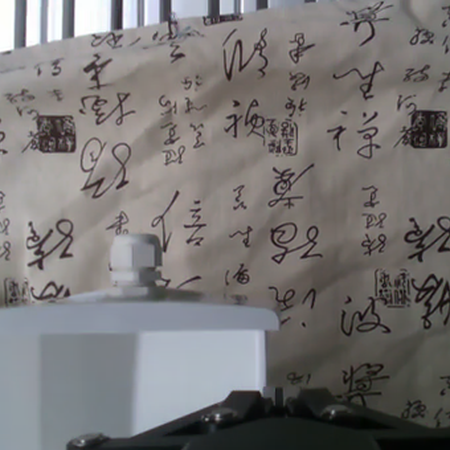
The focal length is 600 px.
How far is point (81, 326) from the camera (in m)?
0.30
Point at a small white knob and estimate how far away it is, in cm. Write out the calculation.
Position in the image: (134, 252)
Edges: (136, 234), (136, 285)
Size in the image = 285 − 234 = 51 px
Real size ≈ 2.7 cm
Depth = focal length × real size ÷ size in the image = 600 × 2.7 ÷ 51 = 31.8 cm
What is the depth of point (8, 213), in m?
0.48
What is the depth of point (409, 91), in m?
0.48
